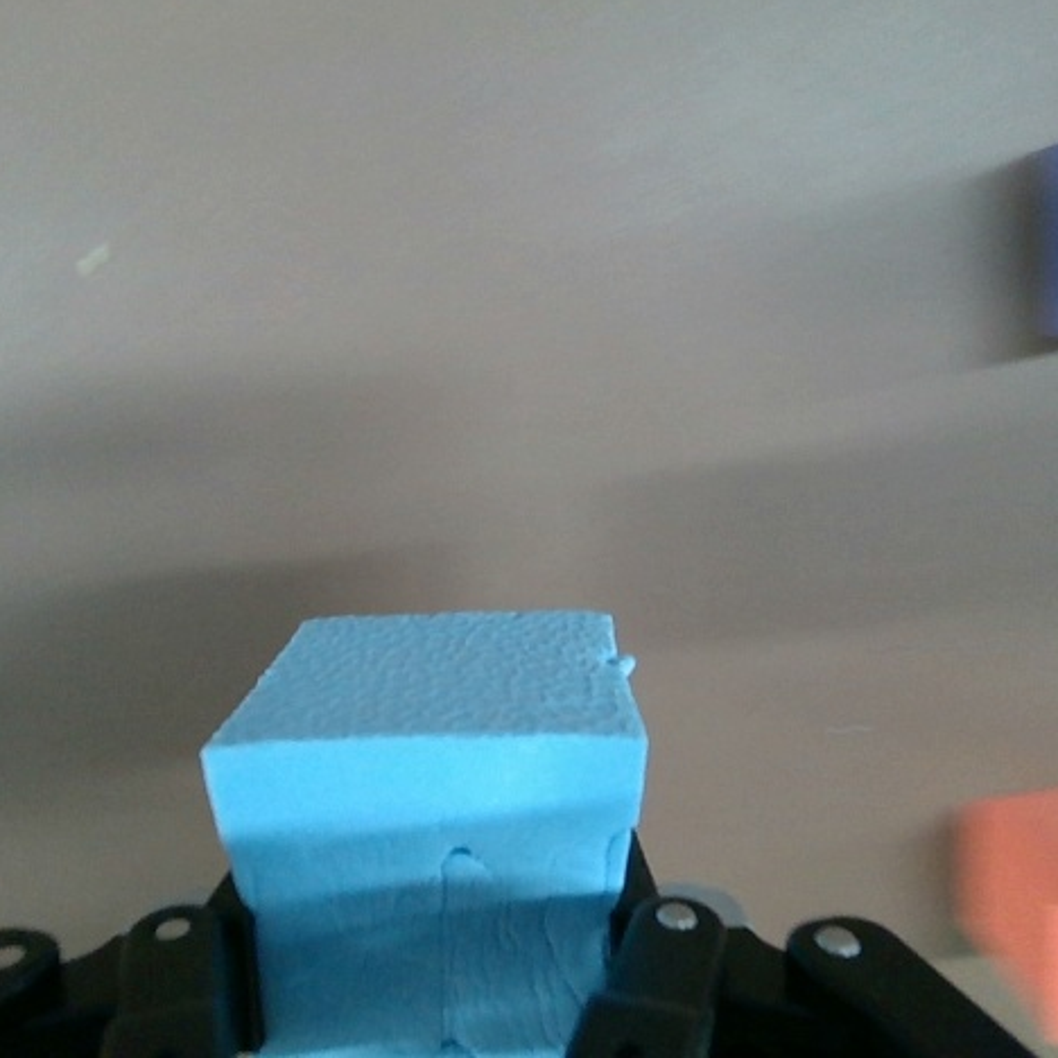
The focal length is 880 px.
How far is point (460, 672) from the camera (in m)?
0.130
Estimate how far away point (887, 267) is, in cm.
28.1
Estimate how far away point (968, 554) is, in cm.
31.1
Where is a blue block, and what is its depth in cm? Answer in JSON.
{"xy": [423, 781], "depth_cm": 11.2}
